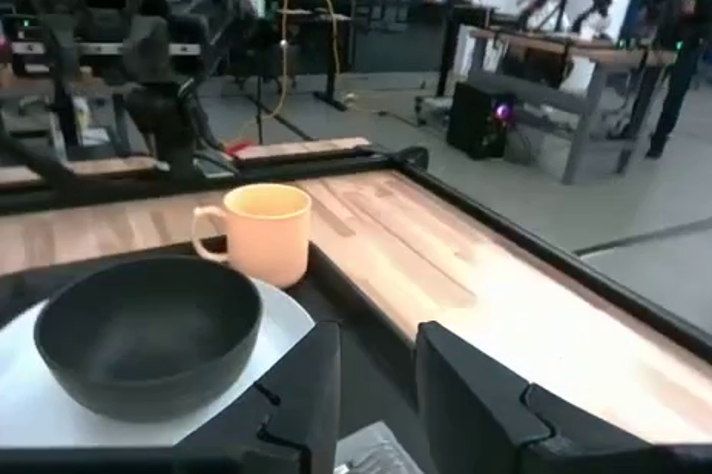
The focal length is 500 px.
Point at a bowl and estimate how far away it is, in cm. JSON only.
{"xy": [148, 329], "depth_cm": 40.0}
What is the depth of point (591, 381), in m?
0.437
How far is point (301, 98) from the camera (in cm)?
474.8
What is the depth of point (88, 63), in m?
0.492
